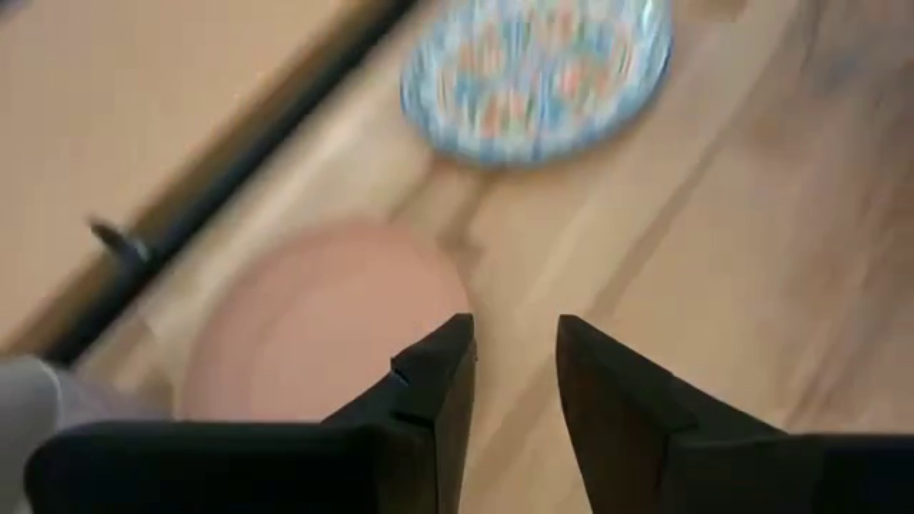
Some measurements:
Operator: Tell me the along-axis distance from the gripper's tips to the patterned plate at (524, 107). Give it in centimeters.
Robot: ~29.0 cm
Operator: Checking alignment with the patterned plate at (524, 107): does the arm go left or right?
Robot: Right
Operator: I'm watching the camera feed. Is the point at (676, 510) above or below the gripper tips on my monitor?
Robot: Below
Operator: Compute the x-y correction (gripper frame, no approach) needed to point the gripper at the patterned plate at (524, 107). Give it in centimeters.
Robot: 3.9 cm right and 4.5 cm up
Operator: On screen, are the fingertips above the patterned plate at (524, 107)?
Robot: No
